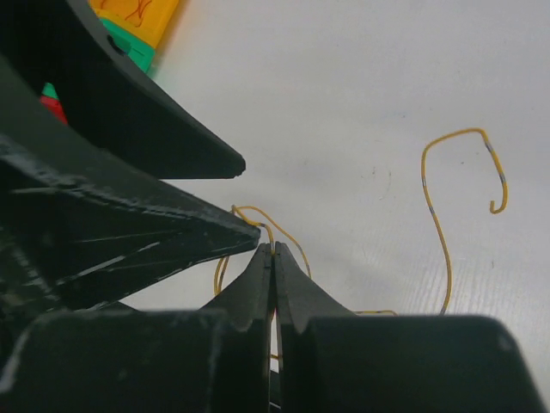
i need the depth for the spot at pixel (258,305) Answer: 8.2 cm
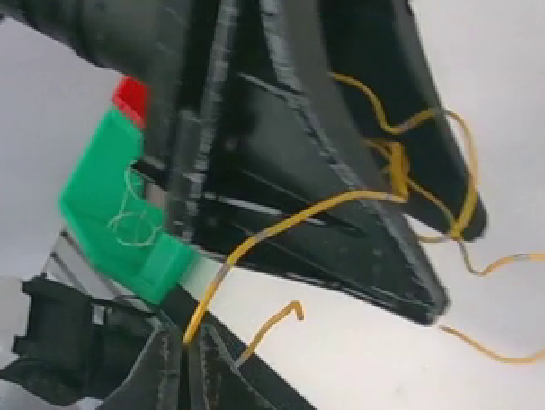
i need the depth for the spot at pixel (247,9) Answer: 17.1 cm
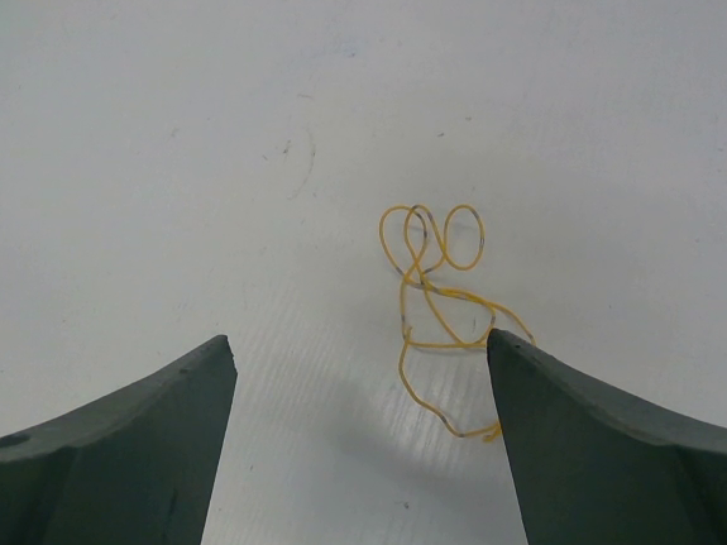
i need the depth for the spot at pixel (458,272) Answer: 23.2 cm
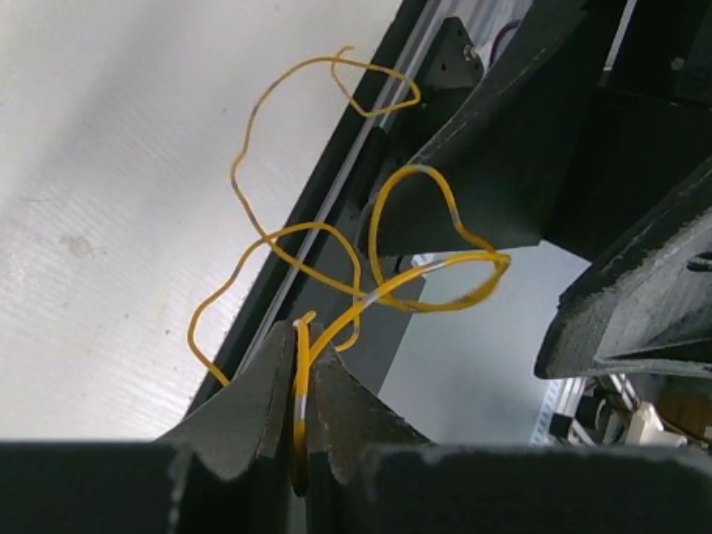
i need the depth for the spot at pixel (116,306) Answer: 32.3 cm
